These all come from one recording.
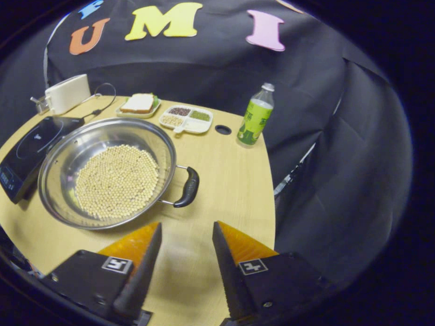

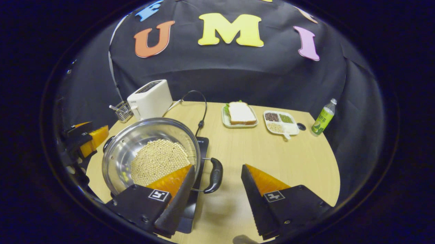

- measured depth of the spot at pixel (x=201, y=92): 0.66m
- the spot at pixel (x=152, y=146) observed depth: 0.26m
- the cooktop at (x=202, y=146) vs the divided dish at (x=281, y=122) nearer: the cooktop
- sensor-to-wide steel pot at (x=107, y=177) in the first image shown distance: 0.24m
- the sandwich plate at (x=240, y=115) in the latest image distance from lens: 0.45m
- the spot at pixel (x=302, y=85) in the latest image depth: 0.54m
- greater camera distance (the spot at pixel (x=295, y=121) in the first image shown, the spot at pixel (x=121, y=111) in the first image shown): the spot at pixel (x=295, y=121) in the first image shown
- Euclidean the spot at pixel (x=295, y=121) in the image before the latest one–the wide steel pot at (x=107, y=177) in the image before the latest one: 0.85m
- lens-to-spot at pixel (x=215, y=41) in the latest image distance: 0.45m
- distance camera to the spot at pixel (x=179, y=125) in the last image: 0.26m
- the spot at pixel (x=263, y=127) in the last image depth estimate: 0.44m
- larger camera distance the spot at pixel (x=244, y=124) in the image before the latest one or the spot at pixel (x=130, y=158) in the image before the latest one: the spot at pixel (x=244, y=124) in the image before the latest one
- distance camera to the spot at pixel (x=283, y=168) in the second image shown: 0.29m
